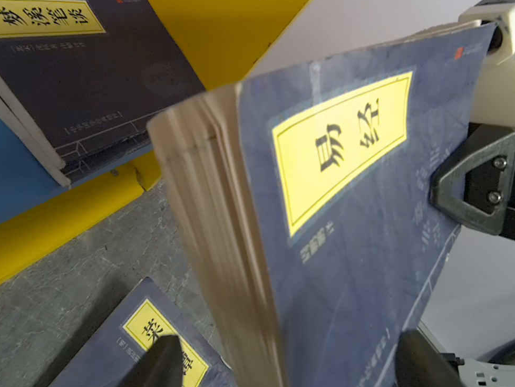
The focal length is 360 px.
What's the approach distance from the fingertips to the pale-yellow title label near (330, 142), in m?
about 0.032 m
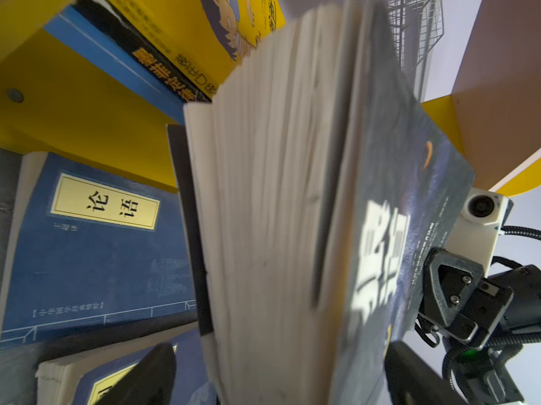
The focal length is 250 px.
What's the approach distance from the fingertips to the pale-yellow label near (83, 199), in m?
about 0.130 m
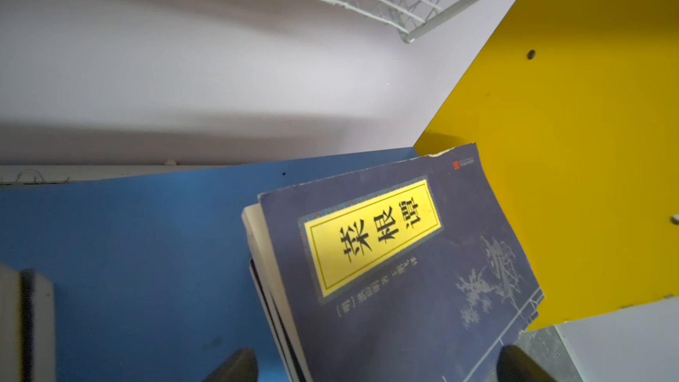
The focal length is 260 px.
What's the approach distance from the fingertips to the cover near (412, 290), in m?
about 0.043 m
